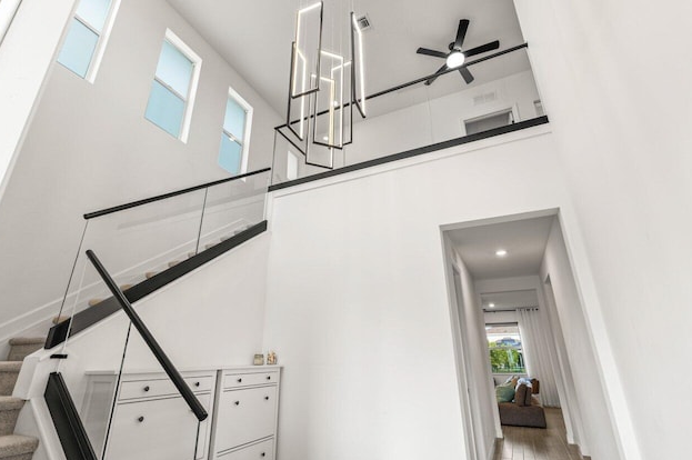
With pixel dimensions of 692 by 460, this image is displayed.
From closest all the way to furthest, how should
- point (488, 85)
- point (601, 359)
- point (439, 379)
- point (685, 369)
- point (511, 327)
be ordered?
point (685, 369) < point (601, 359) < point (439, 379) < point (488, 85) < point (511, 327)

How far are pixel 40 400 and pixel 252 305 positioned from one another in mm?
2030

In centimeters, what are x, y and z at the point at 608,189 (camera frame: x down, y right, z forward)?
(-25, 159, 202)

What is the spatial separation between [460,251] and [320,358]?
3018 mm

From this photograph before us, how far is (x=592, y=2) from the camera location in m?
1.79

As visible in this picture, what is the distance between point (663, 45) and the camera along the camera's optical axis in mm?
1247

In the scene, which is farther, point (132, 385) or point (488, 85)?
point (488, 85)

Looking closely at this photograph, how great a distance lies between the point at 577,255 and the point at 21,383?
4078 millimetres

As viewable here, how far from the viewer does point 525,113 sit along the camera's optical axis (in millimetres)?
6448

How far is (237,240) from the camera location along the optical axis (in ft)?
12.6

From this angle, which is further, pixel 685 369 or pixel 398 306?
pixel 398 306

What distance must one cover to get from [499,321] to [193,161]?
11.2 m

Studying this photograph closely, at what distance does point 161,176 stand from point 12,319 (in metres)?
2.34

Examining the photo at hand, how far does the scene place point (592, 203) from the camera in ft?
7.83

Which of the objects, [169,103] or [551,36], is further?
[169,103]

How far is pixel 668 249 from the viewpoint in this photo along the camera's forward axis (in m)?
1.43

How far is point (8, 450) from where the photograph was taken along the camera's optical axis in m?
1.70

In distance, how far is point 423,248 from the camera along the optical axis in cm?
344

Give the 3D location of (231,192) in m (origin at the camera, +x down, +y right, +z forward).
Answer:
(-0.52, -1.59, 4.60)

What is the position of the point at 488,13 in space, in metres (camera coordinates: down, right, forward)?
(-3.55, 2.34, 5.45)

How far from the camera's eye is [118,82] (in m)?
4.30

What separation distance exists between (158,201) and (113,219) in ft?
2.31

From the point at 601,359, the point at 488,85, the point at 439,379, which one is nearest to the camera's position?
the point at 601,359
